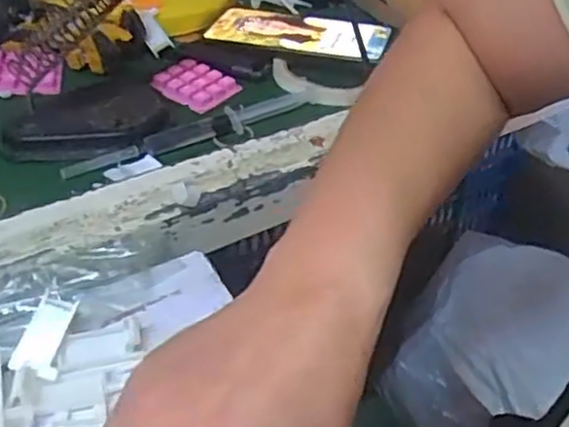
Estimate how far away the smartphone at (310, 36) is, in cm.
62.7
